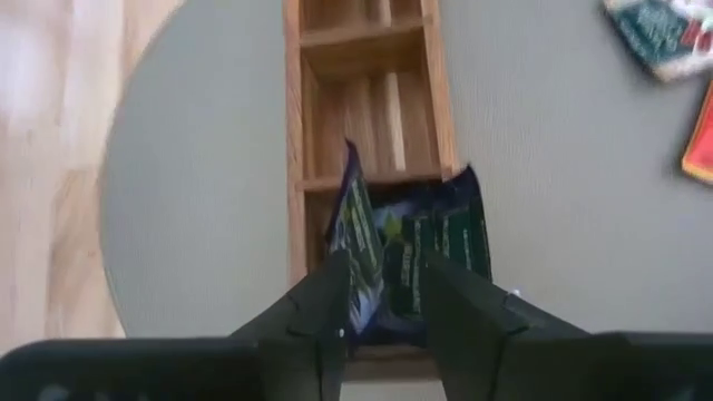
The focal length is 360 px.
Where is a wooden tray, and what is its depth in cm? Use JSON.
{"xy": [364, 65], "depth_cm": 20.1}
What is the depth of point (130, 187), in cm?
23.7
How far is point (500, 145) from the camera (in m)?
0.21
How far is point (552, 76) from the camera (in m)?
0.21
